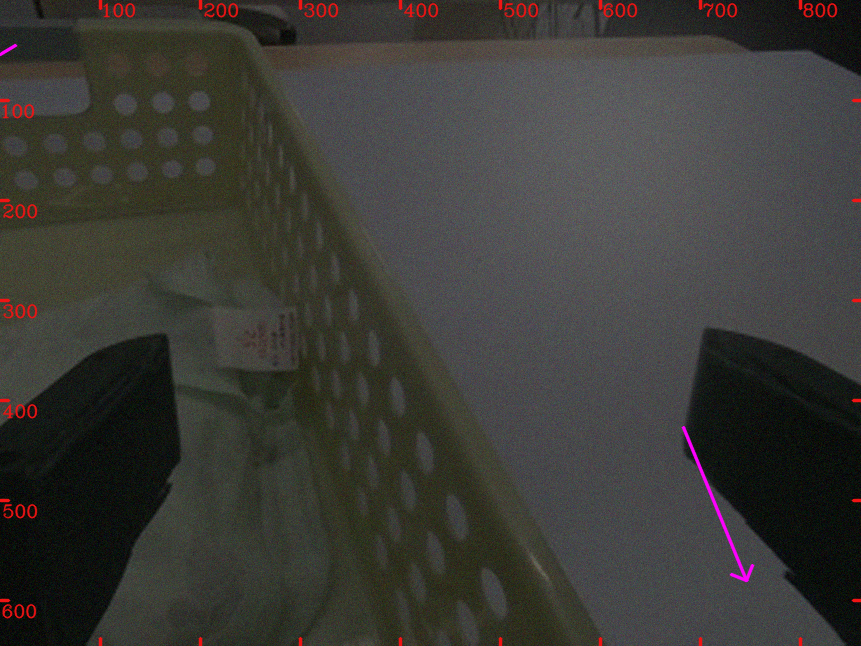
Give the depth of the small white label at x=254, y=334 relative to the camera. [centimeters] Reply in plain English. The small white label at x=254, y=334 appears at a camera distance of 19 cm.
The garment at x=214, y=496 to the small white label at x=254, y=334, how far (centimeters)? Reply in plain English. Measured point to point, the garment at x=214, y=496 and the small white label at x=254, y=334 are 5 cm apart.
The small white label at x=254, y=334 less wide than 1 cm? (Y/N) N
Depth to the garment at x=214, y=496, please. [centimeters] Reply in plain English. The garment at x=214, y=496 has a depth from the camera of 16 cm.
